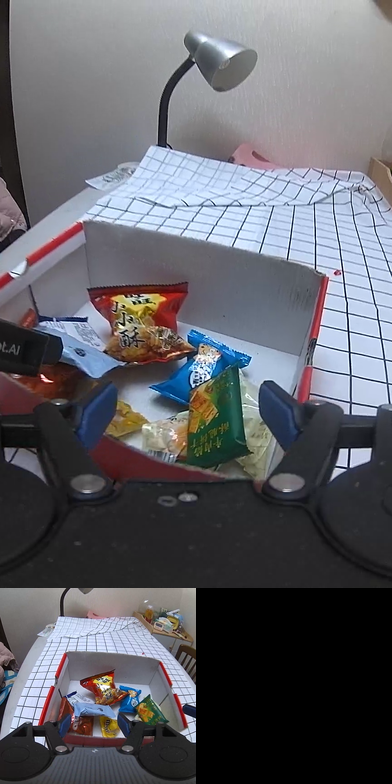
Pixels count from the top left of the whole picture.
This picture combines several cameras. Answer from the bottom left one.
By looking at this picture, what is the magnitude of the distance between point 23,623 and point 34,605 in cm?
19.7

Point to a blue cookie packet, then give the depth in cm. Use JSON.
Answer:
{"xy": [130, 701], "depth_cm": 28.5}

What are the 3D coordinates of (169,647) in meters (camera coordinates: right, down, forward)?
(0.637, -0.349, 0.819)

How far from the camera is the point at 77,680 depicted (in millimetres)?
365

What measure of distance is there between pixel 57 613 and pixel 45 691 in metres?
0.787

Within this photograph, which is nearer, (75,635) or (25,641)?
(75,635)

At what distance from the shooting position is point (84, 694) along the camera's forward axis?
13.08 inches

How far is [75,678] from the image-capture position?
1.172 ft

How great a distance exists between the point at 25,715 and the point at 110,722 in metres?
0.239

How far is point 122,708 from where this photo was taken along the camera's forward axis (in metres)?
0.287

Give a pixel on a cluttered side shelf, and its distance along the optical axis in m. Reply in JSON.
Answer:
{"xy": [165, 626], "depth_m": 0.728}

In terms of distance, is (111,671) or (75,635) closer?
(111,671)

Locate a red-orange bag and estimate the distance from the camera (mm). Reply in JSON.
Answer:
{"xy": [103, 689], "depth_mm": 270}

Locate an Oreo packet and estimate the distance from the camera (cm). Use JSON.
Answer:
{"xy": [79, 722], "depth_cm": 21.9}

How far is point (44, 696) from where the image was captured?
31.9cm

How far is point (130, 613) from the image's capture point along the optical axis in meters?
0.872

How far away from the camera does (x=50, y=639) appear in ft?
1.786

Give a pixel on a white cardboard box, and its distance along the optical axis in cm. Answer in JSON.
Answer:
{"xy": [111, 666], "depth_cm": 32.2}

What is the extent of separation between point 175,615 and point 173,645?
1.146 feet

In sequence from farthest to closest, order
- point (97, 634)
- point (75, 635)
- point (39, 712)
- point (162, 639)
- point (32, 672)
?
1. point (162, 639)
2. point (97, 634)
3. point (75, 635)
4. point (32, 672)
5. point (39, 712)

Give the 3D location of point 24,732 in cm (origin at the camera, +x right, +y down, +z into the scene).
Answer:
(-6.2, 3.9, 7.6)

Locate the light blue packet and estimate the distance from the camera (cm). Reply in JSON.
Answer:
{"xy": [94, 710], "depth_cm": 22.0}

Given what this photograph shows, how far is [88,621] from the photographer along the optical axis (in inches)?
28.48
